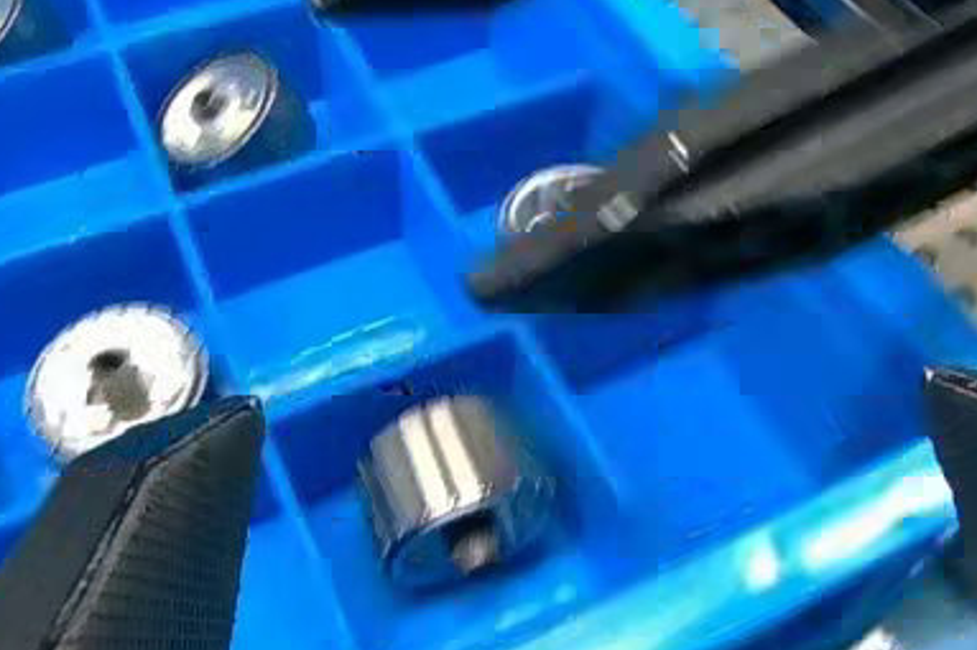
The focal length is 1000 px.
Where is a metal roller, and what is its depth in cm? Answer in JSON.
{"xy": [450, 483], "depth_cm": 19.7}
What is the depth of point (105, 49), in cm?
24.7
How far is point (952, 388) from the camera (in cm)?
10.1
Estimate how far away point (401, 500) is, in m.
0.198
